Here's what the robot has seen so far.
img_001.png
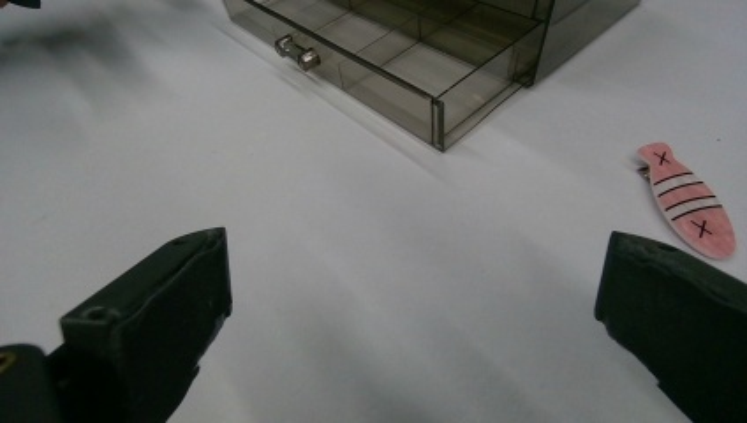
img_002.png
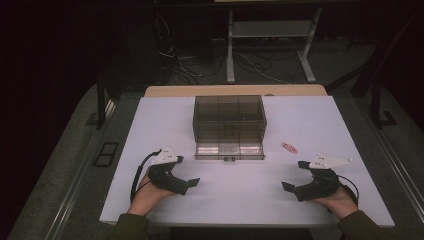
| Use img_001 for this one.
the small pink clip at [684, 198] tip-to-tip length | 5.6 centimeters |
